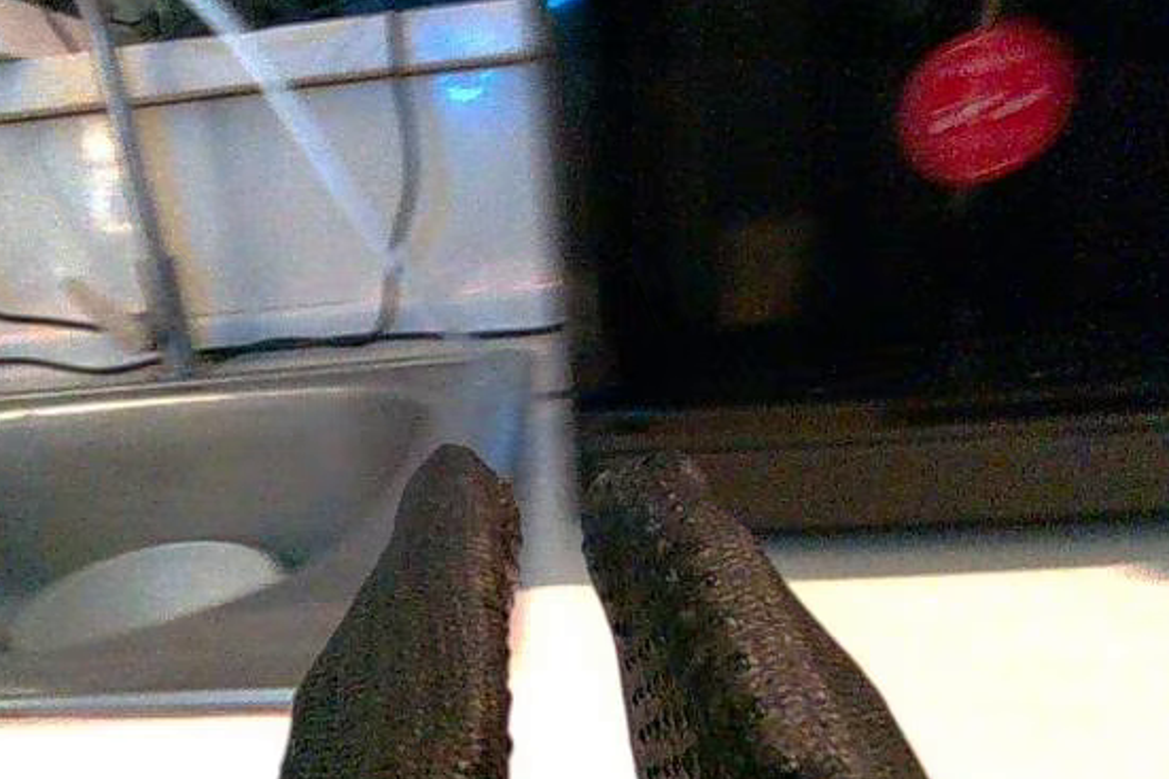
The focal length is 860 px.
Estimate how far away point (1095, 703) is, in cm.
20.4
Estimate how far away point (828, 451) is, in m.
0.273
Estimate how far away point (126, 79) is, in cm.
58.6
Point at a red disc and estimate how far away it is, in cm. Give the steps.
Pixel: (987, 107)
Edge pixels: (954, 37), (1020, 168)
Span in the image = √((1020 − 954)² + (168 − 37)²) = 147 px
Actual span ≈ 5.3 cm
Depth = focal length × actual span / span in the image = 860 × 5.3 / 147 = 31.0 cm
